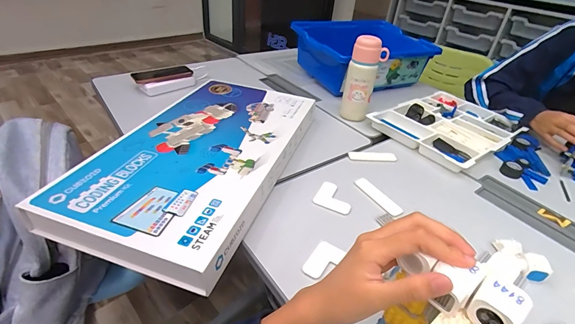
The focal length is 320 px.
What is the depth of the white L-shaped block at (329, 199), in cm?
59.4
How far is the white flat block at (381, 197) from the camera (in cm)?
62.1
